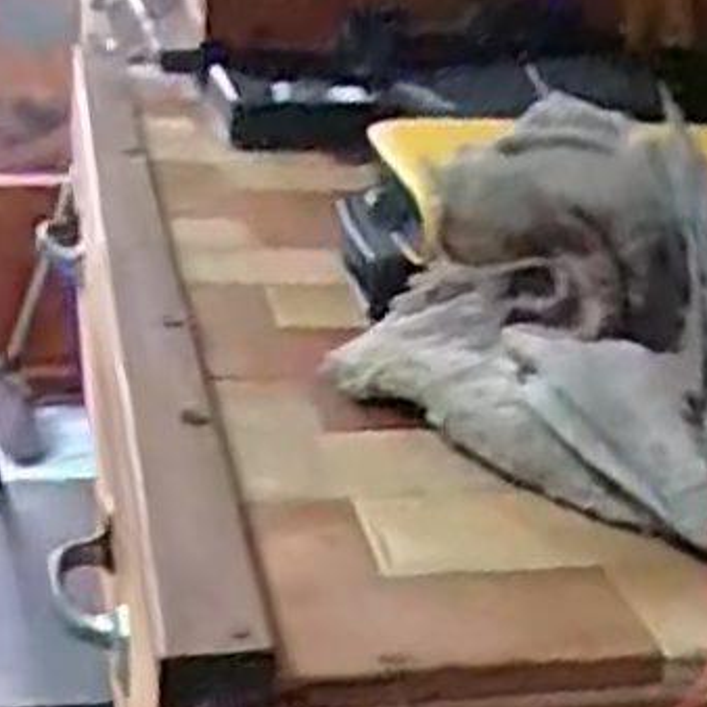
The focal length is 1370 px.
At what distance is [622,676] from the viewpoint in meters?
0.28

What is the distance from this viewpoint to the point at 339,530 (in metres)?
0.32

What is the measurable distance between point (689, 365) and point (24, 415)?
2207mm

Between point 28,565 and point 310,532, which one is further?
point 28,565

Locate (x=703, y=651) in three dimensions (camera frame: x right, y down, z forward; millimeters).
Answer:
(75, 63, 284)

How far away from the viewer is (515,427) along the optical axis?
0.34 metres

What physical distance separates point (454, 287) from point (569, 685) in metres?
0.15

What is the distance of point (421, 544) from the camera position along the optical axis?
314mm

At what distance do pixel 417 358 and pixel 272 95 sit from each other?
299 millimetres

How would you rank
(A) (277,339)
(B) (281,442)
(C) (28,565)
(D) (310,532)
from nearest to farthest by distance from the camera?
1. (D) (310,532)
2. (B) (281,442)
3. (A) (277,339)
4. (C) (28,565)

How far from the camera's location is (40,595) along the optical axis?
5.715 ft

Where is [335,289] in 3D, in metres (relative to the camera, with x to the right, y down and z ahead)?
(-0.006, -0.021, 0.471)

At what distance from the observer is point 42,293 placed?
2251 mm

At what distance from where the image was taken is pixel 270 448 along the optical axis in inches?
14.20

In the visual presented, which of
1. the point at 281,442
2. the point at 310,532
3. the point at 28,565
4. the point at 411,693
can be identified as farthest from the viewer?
the point at 28,565

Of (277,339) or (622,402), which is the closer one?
(622,402)

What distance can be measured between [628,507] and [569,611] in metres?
0.04

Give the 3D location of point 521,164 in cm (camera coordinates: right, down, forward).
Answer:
(4.5, -5.0, 36.8)

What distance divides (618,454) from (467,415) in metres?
0.04

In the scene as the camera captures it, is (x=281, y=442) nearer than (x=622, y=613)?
No

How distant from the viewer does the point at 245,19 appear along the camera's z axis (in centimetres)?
87.6

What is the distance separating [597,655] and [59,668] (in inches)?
57.86

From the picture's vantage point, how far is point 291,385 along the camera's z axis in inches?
15.84
